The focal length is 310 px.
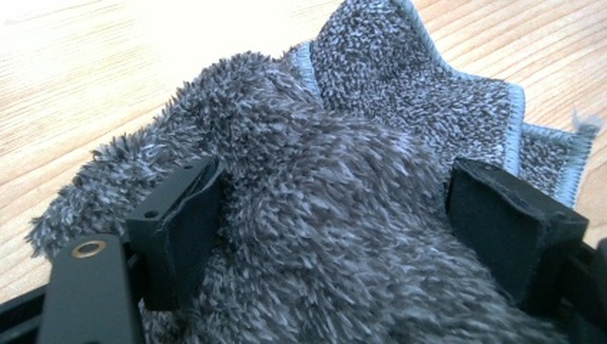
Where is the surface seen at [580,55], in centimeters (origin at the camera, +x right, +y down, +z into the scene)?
(13.1, -5.5, 14.6)

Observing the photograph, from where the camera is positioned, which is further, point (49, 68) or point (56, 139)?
point (49, 68)

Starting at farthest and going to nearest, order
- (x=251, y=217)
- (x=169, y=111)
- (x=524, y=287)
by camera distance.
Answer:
(x=169, y=111) > (x=251, y=217) > (x=524, y=287)

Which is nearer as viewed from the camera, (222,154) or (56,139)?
(222,154)

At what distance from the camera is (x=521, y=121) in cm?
10.2

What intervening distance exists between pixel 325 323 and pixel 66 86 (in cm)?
15.5

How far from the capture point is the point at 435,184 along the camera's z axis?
91mm

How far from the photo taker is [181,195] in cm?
7.5

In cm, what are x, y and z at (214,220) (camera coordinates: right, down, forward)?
(-2.6, 1.4, 9.0)

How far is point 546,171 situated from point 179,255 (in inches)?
4.41

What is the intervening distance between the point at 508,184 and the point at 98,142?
146 millimetres

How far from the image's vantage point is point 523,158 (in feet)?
0.334

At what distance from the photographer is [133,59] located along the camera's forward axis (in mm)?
151

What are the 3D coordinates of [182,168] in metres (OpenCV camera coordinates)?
(-0.034, -0.001, 0.089)

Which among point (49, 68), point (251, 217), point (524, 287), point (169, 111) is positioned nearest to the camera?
point (524, 287)

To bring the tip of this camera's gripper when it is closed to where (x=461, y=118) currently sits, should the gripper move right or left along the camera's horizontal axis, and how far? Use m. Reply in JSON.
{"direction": "right", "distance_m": 0.044}

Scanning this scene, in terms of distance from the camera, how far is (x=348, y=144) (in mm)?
88

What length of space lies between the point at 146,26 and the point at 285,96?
0.109 metres

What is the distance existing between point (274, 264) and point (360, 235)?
0.023 m

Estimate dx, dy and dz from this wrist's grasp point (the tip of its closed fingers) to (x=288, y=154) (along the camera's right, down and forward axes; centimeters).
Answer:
(-1.4, -0.7, -2.0)

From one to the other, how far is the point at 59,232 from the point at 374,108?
10.9 cm

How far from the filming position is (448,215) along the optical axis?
0.300 feet

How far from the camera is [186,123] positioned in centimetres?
10.6

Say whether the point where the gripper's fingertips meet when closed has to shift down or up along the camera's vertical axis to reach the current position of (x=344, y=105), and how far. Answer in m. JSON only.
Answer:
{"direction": "up", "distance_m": 0.026}

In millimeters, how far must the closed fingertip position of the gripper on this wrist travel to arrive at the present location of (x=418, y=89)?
48

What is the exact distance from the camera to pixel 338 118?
97mm

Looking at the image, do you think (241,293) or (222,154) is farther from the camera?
(222,154)
